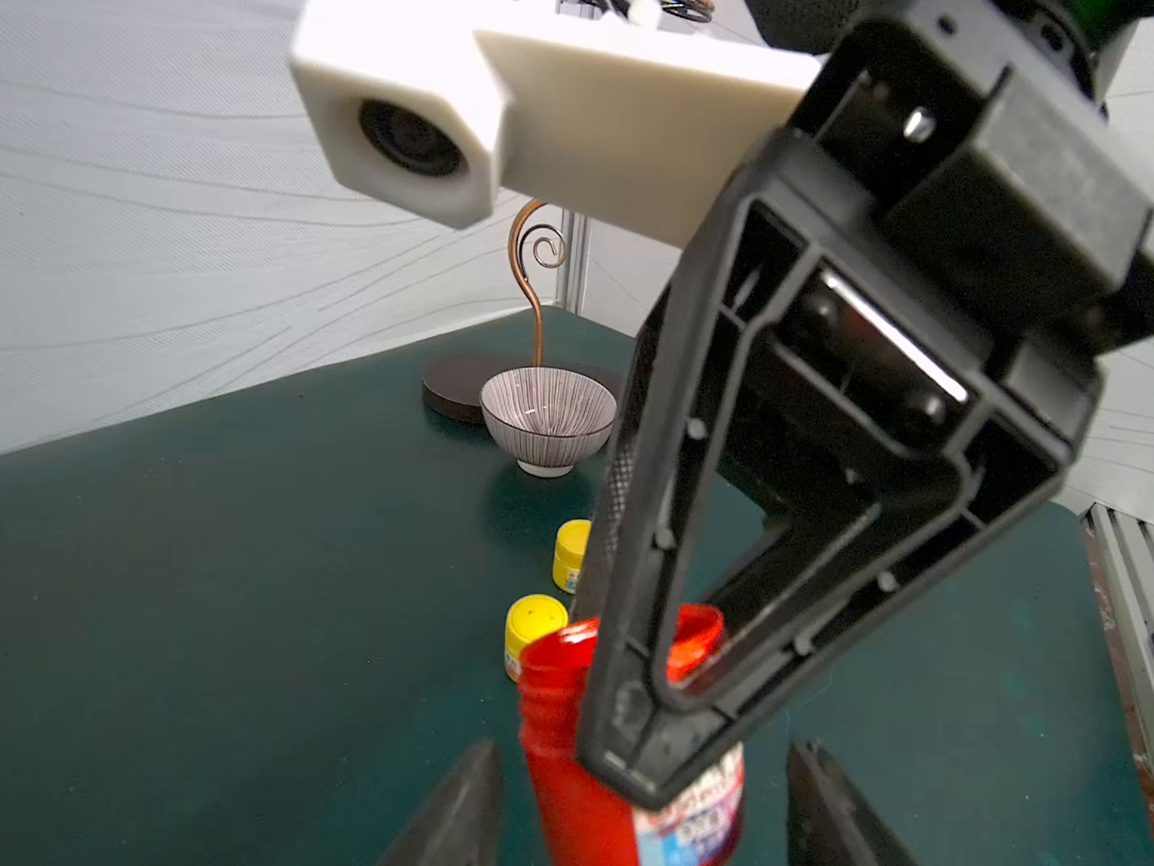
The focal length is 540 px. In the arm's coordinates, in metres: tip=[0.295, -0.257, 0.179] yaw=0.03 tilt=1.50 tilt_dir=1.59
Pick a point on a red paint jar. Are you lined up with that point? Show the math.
Red paint jar: pixel (612, 822)
Going straight down, the gripper lands at: (651, 775)
Error right in the image ~ -0.007 m
Error up in the image ~ -0.010 m
Image right, in the arm's axes = (cos(yaw), sin(yaw)) = (cos(0.03), sin(0.03)) = (1.000, 0.030)
Image up, in the arm's axes = (-sin(yaw), cos(yaw)) = (-0.030, 1.000)
Move = error right * image right + error up * image up = -0.007 * (1.000, 0.030) + (-0.010) * (-0.030, 1.000) = (-0.007, -0.010) m
Target = tip + move = (0.295, -0.257) + (-0.007, -0.010) = (0.288, -0.267) m
Distance to move = sqrt((-0.007)**2 + (-0.010)**2) = 0.012 m
Lined up (within 0.02 m)? 0.012 < 0.02, so yes
